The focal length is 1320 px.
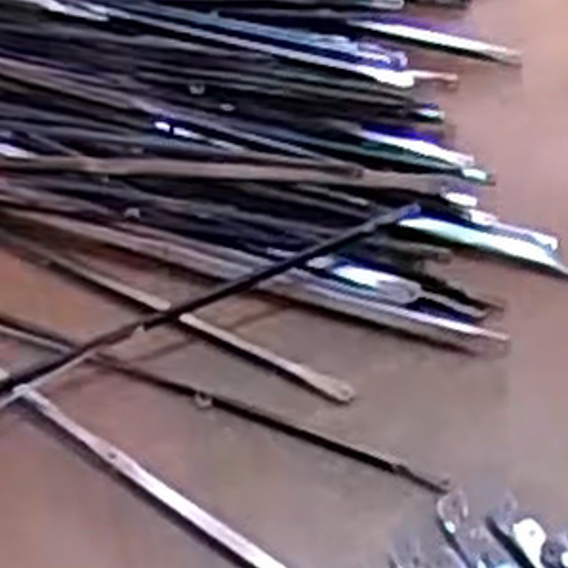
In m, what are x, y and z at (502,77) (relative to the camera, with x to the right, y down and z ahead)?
(0.067, -0.063, 0.398)

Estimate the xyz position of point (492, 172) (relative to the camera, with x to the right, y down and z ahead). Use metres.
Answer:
(0.059, -0.032, 0.370)

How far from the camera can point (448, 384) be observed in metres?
0.331

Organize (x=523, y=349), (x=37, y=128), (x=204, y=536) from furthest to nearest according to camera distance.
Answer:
(x=37, y=128), (x=523, y=349), (x=204, y=536)

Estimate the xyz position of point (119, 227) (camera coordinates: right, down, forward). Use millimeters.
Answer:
(-43, -15, 357)

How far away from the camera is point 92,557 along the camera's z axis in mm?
305

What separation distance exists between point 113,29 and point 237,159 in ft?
0.215

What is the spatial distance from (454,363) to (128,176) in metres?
0.102

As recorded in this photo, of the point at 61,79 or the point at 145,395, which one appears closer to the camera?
the point at 145,395

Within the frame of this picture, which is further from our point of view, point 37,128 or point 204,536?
point 37,128

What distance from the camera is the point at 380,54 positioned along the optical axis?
397 mm

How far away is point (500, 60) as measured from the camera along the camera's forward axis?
0.402 metres

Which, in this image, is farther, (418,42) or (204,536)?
(418,42)

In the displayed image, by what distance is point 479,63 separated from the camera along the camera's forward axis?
40.2 centimetres

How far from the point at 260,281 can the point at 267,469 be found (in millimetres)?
51

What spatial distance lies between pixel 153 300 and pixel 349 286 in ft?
0.166

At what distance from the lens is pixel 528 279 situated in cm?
34.8

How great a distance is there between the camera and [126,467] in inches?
12.35

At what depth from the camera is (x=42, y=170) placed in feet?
1.195

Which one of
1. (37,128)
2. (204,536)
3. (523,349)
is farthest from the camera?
(37,128)

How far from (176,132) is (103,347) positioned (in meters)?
0.067

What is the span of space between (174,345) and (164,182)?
0.048m

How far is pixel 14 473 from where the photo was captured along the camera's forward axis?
31.9 centimetres
